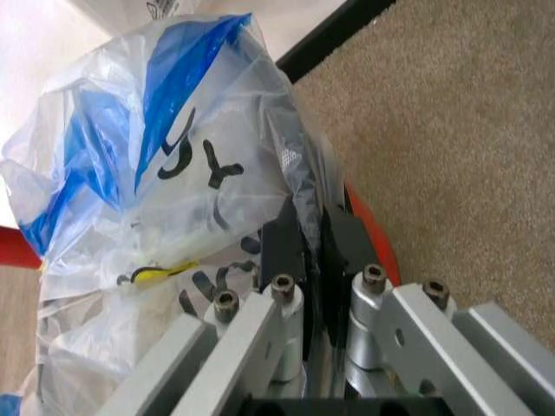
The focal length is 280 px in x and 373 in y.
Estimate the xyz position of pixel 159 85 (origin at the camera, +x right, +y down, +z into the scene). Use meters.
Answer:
(-0.048, -0.039, 0.116)

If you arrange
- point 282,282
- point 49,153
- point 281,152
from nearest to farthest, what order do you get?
1. point 282,282
2. point 281,152
3. point 49,153

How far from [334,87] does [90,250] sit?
407mm

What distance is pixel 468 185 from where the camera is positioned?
1.115 feet

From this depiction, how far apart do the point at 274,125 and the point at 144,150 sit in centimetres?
5.8

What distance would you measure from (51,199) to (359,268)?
178mm

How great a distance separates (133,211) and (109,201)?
14 millimetres

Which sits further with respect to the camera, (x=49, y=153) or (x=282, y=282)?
(x=49, y=153)

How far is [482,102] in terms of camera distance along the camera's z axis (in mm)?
346

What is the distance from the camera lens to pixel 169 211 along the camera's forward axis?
0.146m

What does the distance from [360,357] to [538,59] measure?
398 mm

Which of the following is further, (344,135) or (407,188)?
(344,135)

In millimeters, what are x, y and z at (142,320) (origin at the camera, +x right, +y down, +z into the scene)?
(-73, 45, 155)

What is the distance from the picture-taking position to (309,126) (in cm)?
12.3

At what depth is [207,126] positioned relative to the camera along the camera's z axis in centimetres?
12.5

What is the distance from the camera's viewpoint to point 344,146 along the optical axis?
44.5 centimetres

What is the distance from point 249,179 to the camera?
0.436ft

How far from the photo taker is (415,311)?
6.9 centimetres

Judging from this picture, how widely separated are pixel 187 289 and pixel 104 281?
6.0 centimetres

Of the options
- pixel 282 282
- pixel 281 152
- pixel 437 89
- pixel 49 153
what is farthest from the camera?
pixel 437 89

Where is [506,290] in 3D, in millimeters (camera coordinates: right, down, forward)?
(250, 65, 302)

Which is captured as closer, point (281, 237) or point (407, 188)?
point (281, 237)

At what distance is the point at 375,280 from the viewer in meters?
0.082
